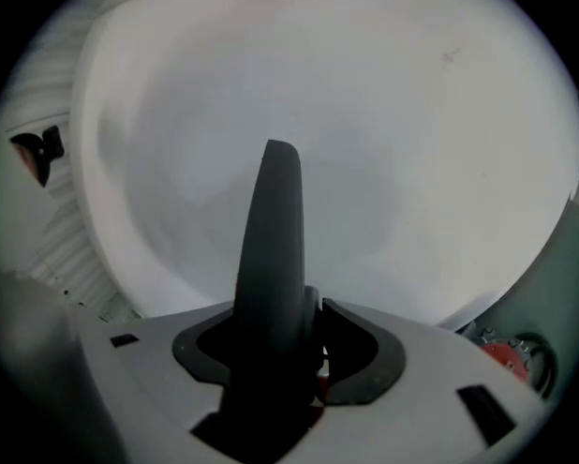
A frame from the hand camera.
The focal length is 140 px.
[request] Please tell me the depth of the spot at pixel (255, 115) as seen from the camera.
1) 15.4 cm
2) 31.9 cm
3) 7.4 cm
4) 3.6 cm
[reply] 1
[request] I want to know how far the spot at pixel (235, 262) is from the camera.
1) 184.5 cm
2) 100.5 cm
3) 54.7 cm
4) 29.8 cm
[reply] 4
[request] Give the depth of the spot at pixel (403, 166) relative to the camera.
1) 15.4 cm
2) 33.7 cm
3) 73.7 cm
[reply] 1
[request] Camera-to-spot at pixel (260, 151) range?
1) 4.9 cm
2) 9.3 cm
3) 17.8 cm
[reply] 3
